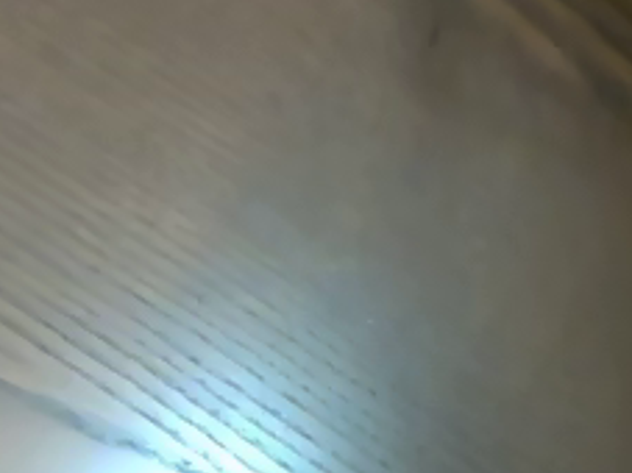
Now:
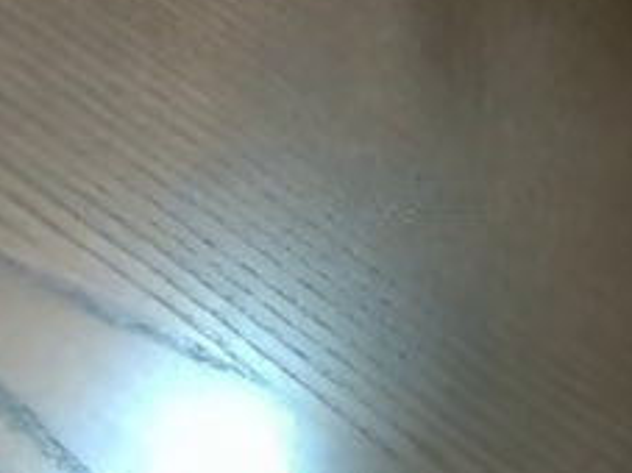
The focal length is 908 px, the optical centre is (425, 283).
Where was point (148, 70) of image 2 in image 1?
[135, 198]
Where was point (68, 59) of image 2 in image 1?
[58, 190]
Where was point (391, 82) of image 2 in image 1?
[366, 202]
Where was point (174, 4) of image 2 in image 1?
[159, 136]
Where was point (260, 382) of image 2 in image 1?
out of view
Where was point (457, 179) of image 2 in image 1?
[432, 292]
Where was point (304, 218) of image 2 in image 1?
[286, 333]
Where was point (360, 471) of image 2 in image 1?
out of view
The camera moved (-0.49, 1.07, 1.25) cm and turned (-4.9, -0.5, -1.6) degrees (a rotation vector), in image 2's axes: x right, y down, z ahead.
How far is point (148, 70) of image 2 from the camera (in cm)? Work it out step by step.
Same point in image 1: (135, 198)
Lens distortion: small
Without the rotation = (135, 198) rotated by (4.9, 0.5, 1.6) degrees = (144, 111)
Parallax in y = 111 − 70 = 41 px
Pixels from centre = 111 − 283 = -172 px
Depth = (focal length × move down − pixels from centre × move ahead) ÷ parallax = (908 × 1.07 − (-172) × 1.25) ÷ 41 = (971.56 − (-215)) ÷ 41 = 1186.56 ÷ 41 = 28.9 cm
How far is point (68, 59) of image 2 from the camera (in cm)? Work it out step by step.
Same point in image 1: (58, 190)
Lens distortion: small
Without the rotation = (58, 190) rotated by (4.9, 0.5, 1.6) degrees = (66, 101)
Parallax in y = 101 − 59 = 42 px
Pixels from centre = 101 − 283 = -182 px
Depth = (focal length × move down − pixels from centre × move ahead) ÷ parallax = (908 × 1.07 − (-182) × 1.25) ÷ 42 = (971.56 − (-227.5)) ÷ 42 = 1199.06 ÷ 42 = 28.5 cm
